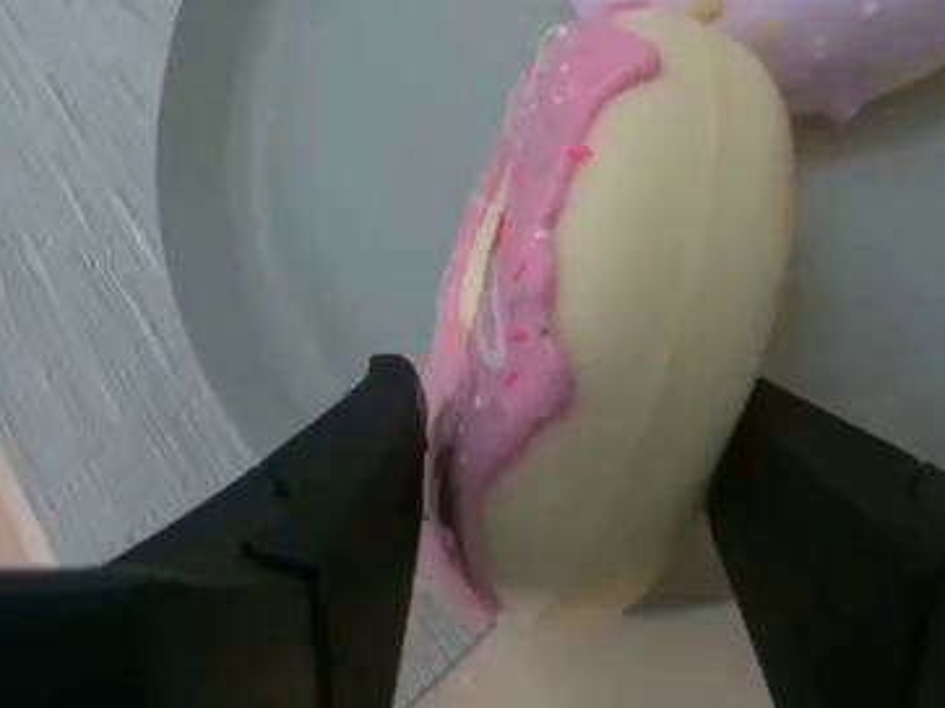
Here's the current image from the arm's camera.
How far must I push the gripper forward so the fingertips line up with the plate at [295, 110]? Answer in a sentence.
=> The fingertips would draw level with the plate at [295, 110] after a forward move of 10.2 cm.
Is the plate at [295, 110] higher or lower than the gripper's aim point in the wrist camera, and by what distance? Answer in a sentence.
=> In the wrist camera image, the vertical offset of the plate at [295, 110] from the gripper's pointing line is 1.5 cm up.
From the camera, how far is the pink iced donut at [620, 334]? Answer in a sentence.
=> In this image, the depth of the pink iced donut at [620, 334] is roughly 7.8 cm.
